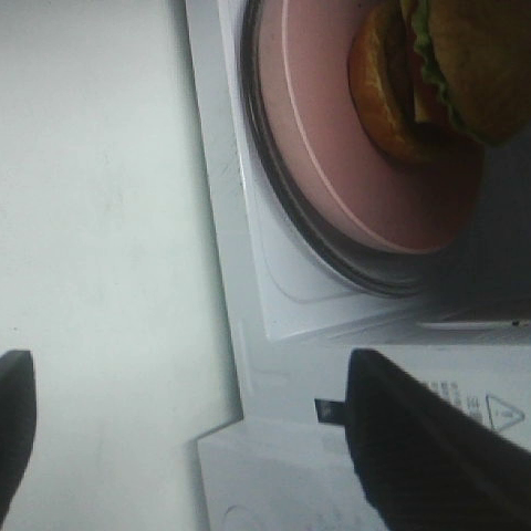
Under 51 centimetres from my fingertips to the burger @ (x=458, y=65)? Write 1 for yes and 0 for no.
1
